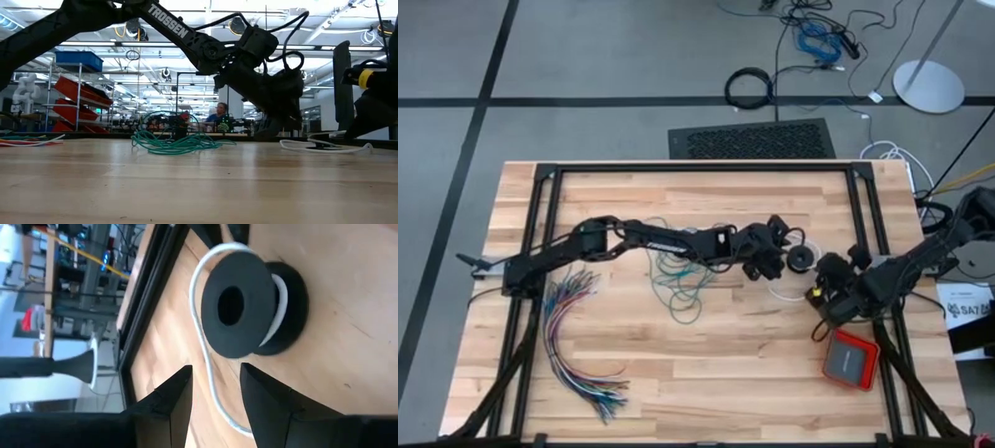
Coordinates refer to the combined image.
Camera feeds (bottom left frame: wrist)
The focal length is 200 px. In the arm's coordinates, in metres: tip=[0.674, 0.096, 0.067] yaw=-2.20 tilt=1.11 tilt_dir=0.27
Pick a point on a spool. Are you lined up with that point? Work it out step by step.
Spool: at (239, 302)
Where the gripper would land if it went straight down: (281, 375)
Error right in the image ≈ -0.003 m
Error up in the image ≈ 0.046 m
Image right, in the arm's axes = (cos(yaw), sin(yaw)) = (cos(-2.20), sin(-2.20)) = (-0.589, -0.808)
Image up, in the arm's axes = (-sin(yaw), cos(yaw)) = (0.808, -0.589)
Move = error right · image right + error up · image up = -0.003 · (-0.589, -0.808) + 0.046 · (0.808, -0.589) = (0.039, -0.025) m
Goal = tip + move = (0.674, 0.096) + (0.039, -0.025) = (0.713, 0.071) m
Distance to move = √(0.039² + (-0.025)²) = 0.046 m
Lined up (within 0.02 m)? 0.046 ≥ 0.02, so no
